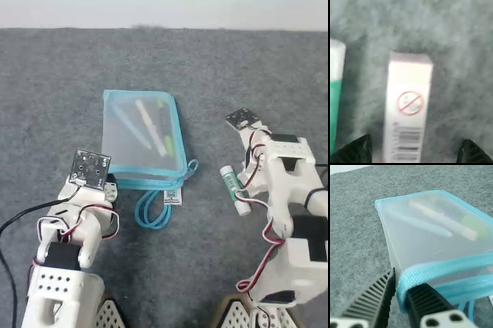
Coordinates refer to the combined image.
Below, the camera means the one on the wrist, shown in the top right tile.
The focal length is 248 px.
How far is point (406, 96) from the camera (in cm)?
9.3
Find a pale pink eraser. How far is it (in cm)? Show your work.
Pixel: (406, 120)
Opposite edges: (384, 121), (425, 124)
Size in pixels = √((425 − 384)² + (124 − 121)²) = 41 px
Real size ≈ 1.6 cm
Depth = focal length × real size / size in pixels = 248 × 1.6 / 41 = 9.7 cm
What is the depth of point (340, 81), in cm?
9.2
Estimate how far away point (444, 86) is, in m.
0.11
